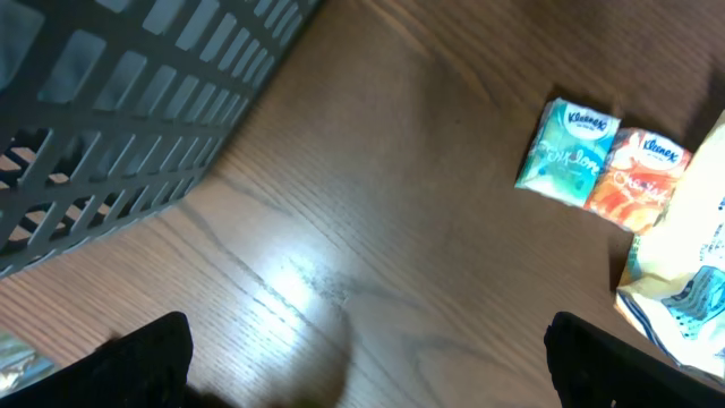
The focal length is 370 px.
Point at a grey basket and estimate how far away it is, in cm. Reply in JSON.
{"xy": [134, 75], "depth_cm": 15.2}
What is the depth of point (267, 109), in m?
0.319
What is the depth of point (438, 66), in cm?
30.9
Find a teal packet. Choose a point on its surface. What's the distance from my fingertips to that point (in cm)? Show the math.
Where the fingertips would meet: at (360, 335), depth ≈ 9.5 cm
Teal packet: at (578, 130), depth ≈ 28.1 cm
Ahead = object depth - fingertip depth = 28.1 - 9.5 = 18.6 cm
Right of the fingertips ≈ 16.6 cm
Down from the fingertips ≈ -9.1 cm
Total distance = √(ahead² + right² + down²) = √(18.6² + 16.6² + (-9.1)²) = 26.5 cm
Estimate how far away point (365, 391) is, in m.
0.346
